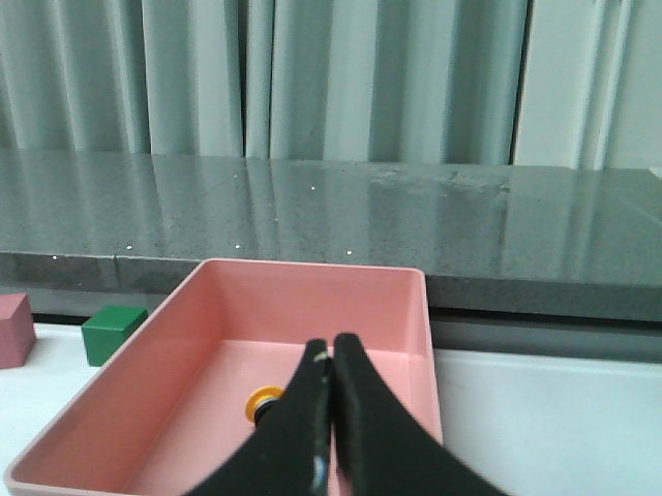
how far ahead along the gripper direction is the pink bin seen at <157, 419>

26 cm.

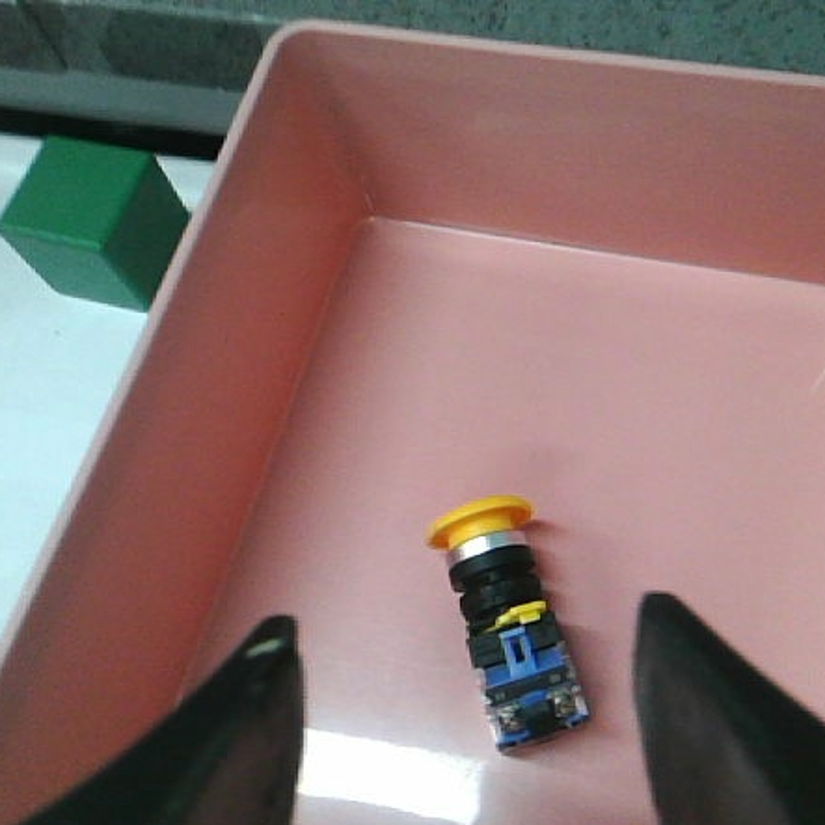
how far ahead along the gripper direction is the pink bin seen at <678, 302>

27 cm.

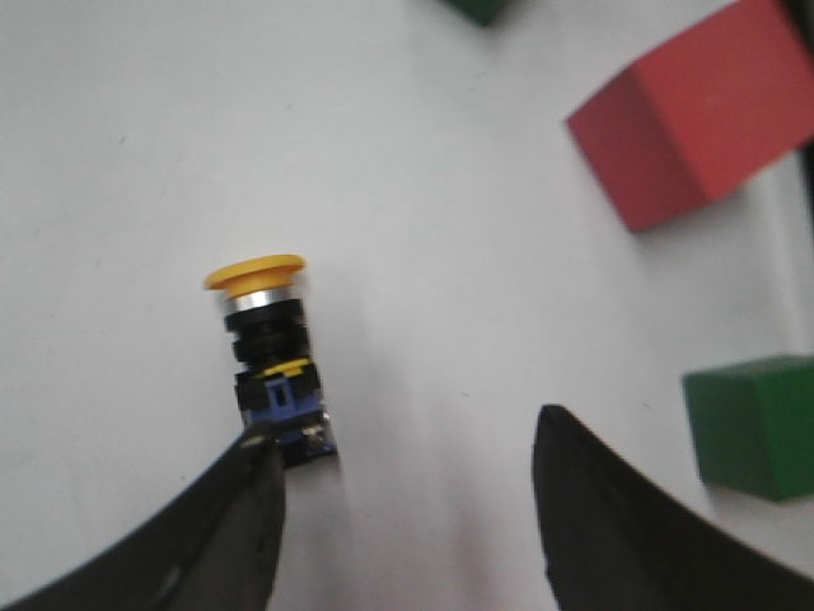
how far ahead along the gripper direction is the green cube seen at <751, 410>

11 cm.

